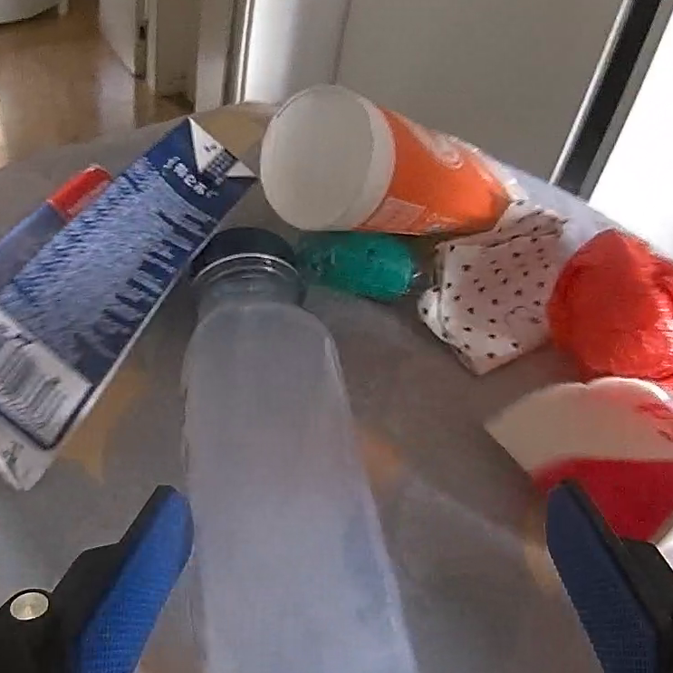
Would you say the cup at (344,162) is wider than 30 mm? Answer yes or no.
yes
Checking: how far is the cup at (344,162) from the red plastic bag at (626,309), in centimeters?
10.7 cm
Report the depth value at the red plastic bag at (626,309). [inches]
7.0 in
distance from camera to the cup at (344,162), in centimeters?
17.2 cm
